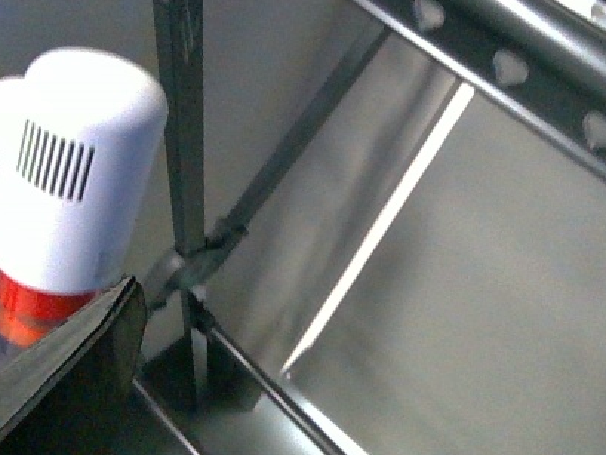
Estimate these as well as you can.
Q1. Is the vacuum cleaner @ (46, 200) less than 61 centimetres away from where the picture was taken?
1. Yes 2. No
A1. 1

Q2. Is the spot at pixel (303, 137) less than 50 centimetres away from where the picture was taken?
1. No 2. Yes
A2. 1

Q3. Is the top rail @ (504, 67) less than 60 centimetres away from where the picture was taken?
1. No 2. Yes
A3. 2

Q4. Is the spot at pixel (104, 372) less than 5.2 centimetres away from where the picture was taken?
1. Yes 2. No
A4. 2

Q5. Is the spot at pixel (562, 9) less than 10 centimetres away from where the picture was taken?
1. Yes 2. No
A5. 2

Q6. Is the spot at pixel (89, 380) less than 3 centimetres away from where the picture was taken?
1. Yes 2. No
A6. 2

